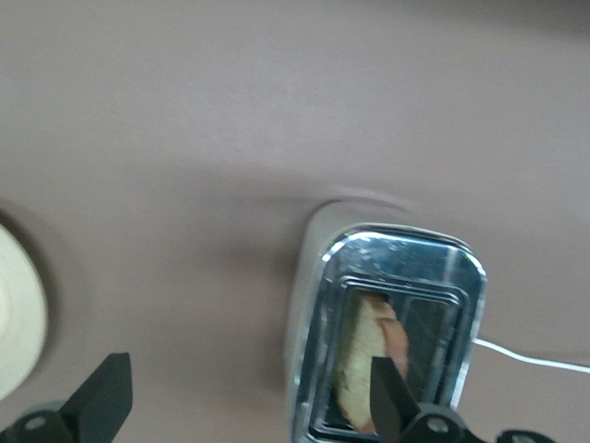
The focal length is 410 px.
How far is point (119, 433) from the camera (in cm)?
57.8
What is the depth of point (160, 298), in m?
0.545
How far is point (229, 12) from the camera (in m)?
0.486
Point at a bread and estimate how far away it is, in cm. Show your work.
Pixel: (374, 331)
Opposite edges: (358, 431), (384, 300)
Apparent span = √((384 − 358)² + (431 − 300)²) = 134 px
True span ≈ 11.0 cm
Depth = focal length × true span / apparent span = 410 × 11.0 / 134 = 33.7 cm
